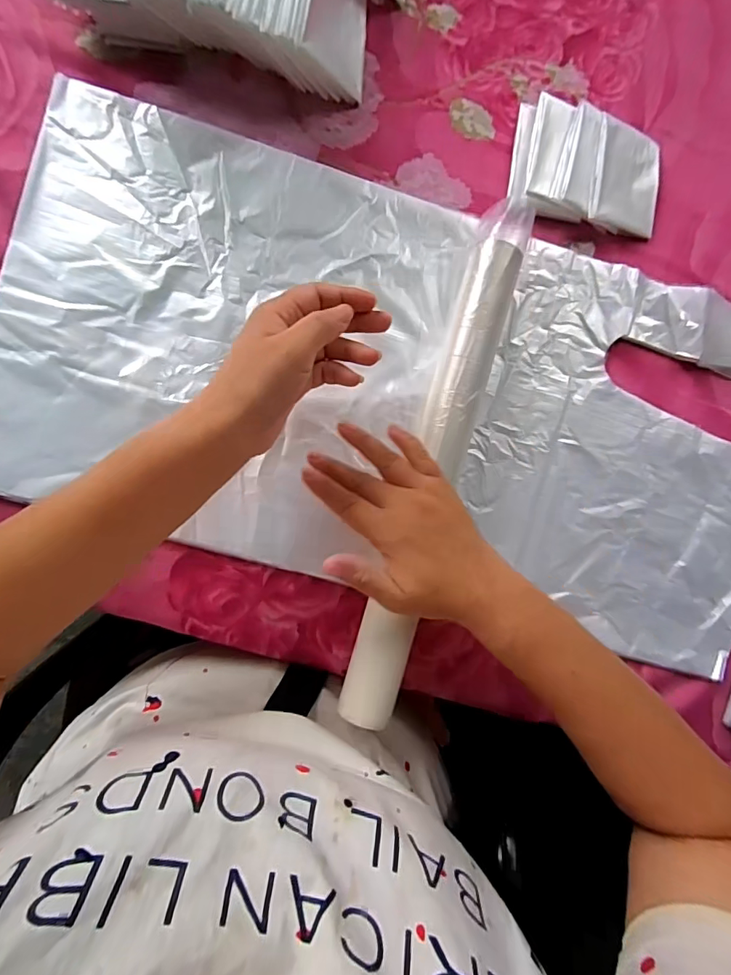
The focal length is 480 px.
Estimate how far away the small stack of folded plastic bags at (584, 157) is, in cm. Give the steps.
Edges: (513, 147), (659, 182)
Real size ≈ 12.2 cm
Apparent size = sqrt((659 - 513)^2 + (182 - 147)^2) = 150 px
Distance = focal length * real size / apparent size = 480 * 12.2 / 150 = 39.0 cm
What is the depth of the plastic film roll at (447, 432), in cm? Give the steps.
Edges: (511, 198), (359, 726)
Real size ≈ 41.1 cm
Apparent size = sqrt((511 - 359)^2 + (726 - 198)^2) = 549 px
Distance = focal length * real size / apparent size = 480 * 41.1 / 549 = 35.9 cm
